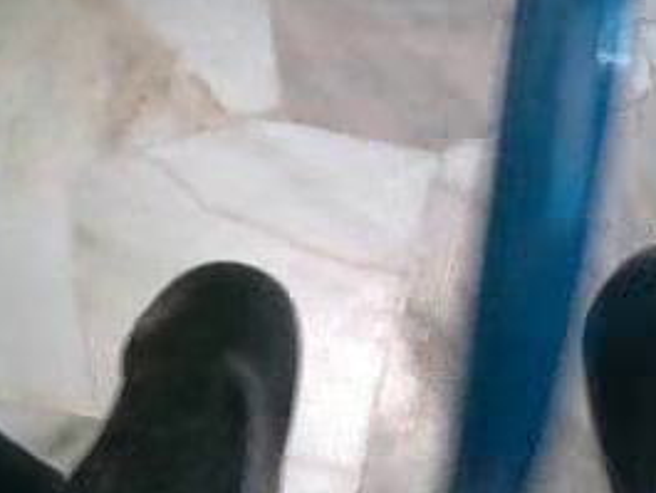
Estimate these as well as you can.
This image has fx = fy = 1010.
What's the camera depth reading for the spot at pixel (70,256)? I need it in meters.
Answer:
0.860 m
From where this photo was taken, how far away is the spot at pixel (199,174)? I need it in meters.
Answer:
0.889 m
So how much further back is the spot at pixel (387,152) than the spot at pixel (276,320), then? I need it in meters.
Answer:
0.792 m
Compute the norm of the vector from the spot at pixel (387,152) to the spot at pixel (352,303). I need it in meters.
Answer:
0.148 m
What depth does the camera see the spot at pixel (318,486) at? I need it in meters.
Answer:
0.772 m
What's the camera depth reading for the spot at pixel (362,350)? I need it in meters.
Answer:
0.817 m
